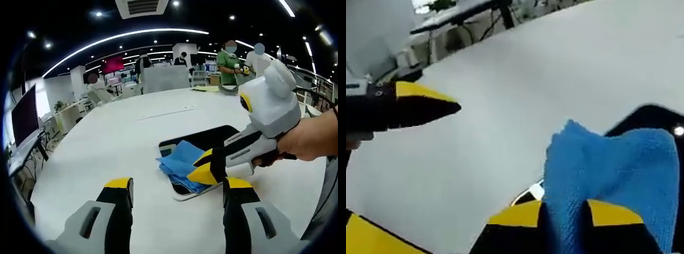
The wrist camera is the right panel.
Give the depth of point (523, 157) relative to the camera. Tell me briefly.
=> Maybe 19.4 centimetres.
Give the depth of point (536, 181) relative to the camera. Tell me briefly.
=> Maybe 16.9 centimetres.
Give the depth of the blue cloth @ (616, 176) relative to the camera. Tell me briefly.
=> Maybe 11.7 centimetres.
